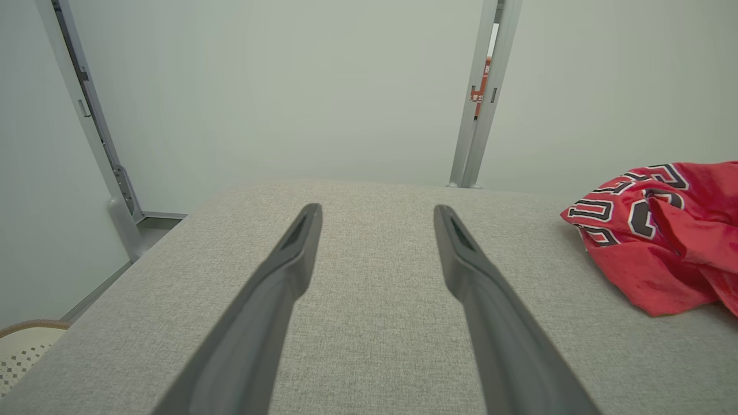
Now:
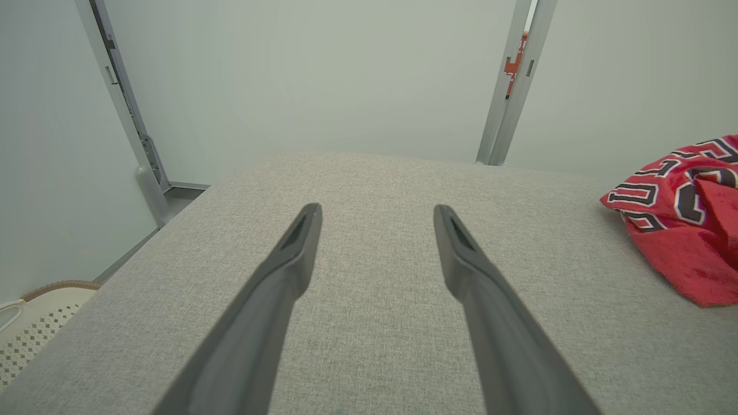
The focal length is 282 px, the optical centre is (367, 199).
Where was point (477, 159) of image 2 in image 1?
[450, 182]
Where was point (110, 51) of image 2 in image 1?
[84, 82]
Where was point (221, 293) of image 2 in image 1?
[192, 328]
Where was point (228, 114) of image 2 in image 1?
[204, 143]
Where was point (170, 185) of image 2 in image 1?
[144, 216]
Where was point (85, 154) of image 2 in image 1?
[55, 187]
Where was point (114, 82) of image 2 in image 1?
[87, 114]
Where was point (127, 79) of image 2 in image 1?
[100, 110]
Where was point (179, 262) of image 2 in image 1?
[150, 299]
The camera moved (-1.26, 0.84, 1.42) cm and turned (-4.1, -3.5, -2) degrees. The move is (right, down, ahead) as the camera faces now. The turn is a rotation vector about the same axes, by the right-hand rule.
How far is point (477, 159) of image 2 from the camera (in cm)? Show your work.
Same point in image 1: (450, 182)
Lens distortion: small
Corrected for the turn = (450, 182) rotated by (4.1, 3.5, 2) degrees = (471, 164)
Parallax in x = 471 − 477 = -6 px, too small to triangulate
Estimated depth ≈ 75.7 cm
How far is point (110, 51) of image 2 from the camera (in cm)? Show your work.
Same point in image 1: (84, 82)
Lens distortion: too large to triangulate
Estimated depth ≈ 68.3 cm
